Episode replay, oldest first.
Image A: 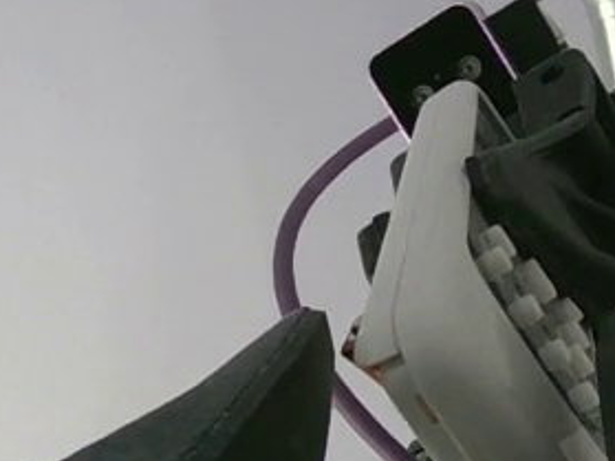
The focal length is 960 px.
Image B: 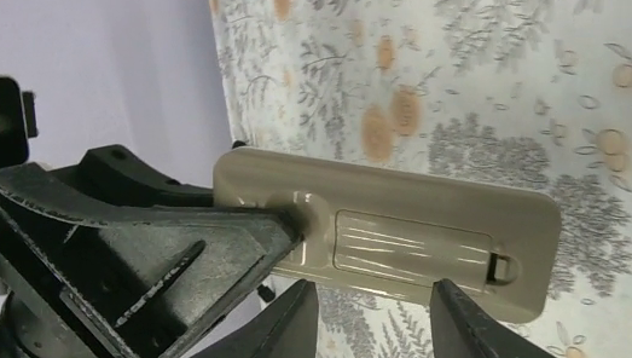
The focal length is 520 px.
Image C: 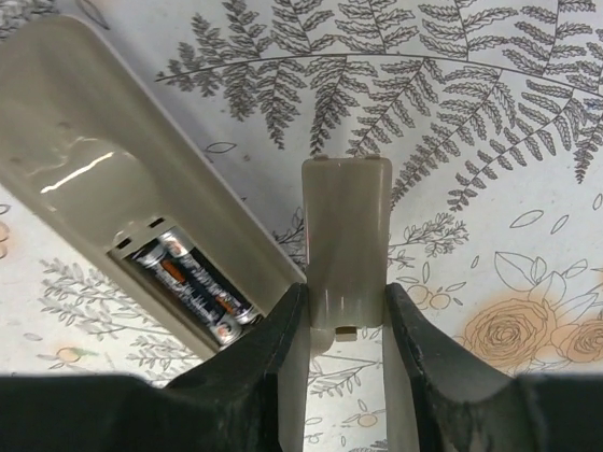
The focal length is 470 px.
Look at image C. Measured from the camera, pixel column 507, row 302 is 181 millimetres away.
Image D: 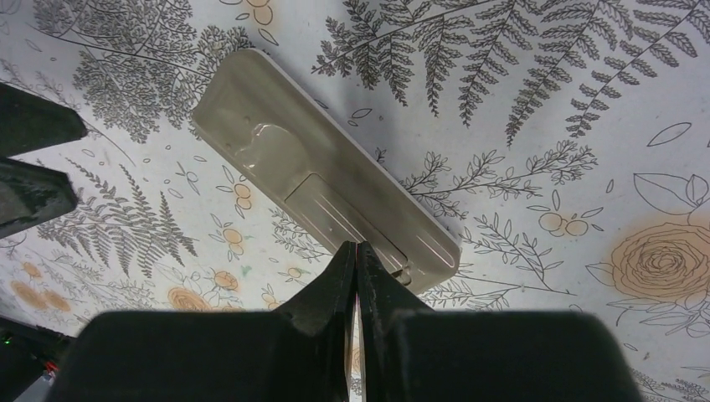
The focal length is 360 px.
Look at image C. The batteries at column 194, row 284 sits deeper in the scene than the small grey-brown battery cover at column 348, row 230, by 22 millimetres.
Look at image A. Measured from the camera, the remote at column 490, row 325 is 129 millimetres away.
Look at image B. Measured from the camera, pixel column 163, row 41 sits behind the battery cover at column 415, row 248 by 582 millimetres.
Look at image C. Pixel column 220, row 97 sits 142 millimetres from the camera.
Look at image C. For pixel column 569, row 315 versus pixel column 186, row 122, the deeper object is pixel column 569, row 315.
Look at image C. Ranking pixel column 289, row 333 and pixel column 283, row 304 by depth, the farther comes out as pixel column 283, row 304.
